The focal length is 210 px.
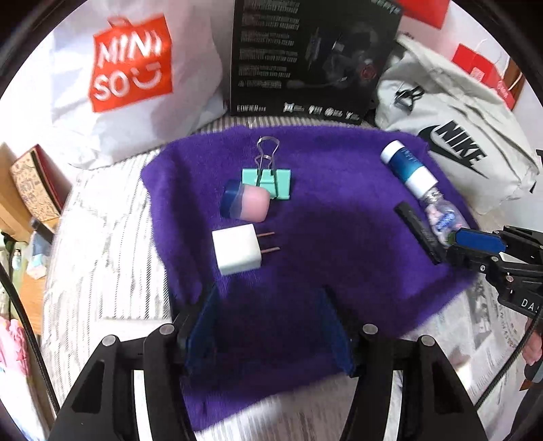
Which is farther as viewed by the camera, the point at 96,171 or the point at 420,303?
the point at 96,171

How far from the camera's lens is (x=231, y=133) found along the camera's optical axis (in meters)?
0.180

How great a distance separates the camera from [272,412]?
0.345 feet

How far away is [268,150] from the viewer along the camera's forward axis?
7.82 inches

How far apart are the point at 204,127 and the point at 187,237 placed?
178 millimetres

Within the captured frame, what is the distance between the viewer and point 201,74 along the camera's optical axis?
0.163 m

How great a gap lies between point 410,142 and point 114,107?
36.4 centimetres

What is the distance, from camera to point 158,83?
0.424 feet

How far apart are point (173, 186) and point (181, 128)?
10.7 centimetres

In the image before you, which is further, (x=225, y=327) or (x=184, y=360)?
(x=225, y=327)

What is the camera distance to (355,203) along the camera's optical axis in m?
0.192

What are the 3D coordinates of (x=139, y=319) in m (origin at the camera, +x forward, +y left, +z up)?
(0.127, 0.098, -0.063)

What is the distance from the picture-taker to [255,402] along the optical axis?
107 millimetres

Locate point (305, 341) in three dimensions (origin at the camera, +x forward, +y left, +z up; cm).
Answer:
(12.9, -2.6, -7.3)

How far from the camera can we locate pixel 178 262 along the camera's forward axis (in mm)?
120

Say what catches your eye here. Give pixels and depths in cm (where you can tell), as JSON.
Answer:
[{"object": "black bar", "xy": [419, 231], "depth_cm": 17.3}, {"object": "purple towel", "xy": [333, 217], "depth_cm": 18.1}, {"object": "black headphone box", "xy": [312, 58]}, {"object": "white charger plug", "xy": [236, 249], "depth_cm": 13.1}, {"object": "teal binder clip", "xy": [272, 178], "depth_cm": 17.3}, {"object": "clear candy bottle", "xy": [445, 215]}]

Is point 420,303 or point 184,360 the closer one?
point 184,360

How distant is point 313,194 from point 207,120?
169mm
